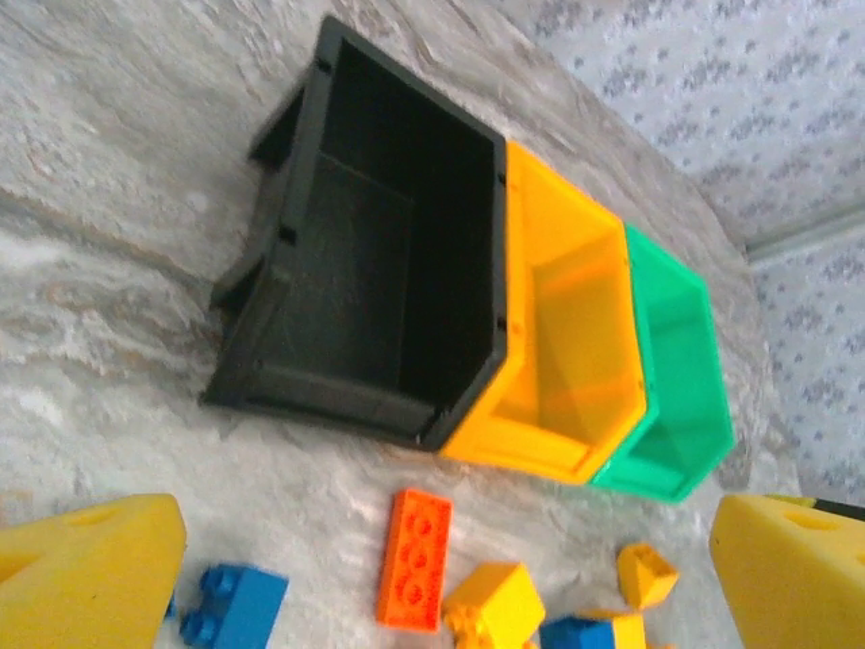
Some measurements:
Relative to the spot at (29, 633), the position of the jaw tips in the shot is higher.
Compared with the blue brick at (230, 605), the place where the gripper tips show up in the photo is higher.
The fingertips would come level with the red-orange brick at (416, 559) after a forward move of 12.5 centimetres.
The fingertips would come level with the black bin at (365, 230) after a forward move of 24.6 centimetres.
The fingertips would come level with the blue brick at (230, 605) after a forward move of 5.9 centimetres.
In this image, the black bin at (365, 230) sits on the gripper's left.
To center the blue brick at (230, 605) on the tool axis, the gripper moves 7.8 centimetres left and 10.2 centimetres down.
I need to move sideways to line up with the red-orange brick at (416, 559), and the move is 1.4 centimetres left.
